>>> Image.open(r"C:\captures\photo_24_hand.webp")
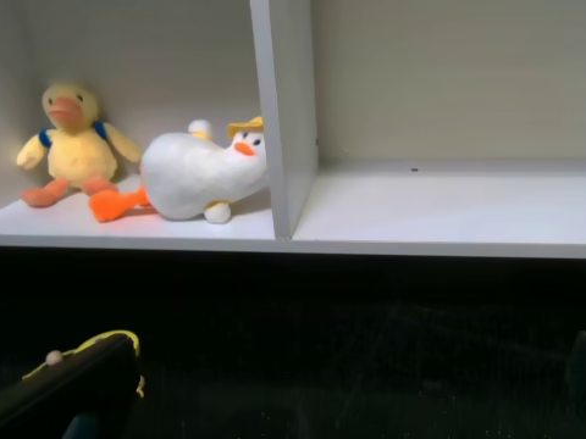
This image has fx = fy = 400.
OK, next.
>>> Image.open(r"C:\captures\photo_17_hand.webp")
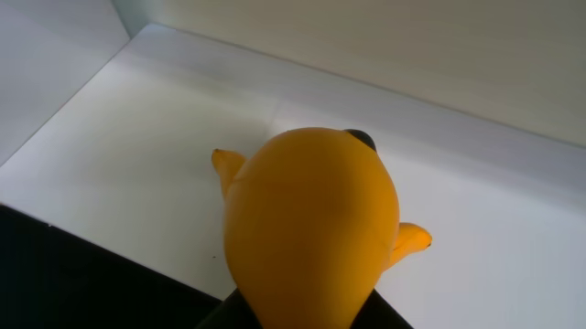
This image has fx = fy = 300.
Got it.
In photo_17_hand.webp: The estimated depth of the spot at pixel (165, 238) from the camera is 18.2 cm.
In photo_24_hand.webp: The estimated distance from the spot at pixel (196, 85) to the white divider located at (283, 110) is 20.2 cm.
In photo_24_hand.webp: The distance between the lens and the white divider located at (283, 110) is 29.7 cm.
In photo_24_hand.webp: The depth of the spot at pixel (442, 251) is 30.4 cm.
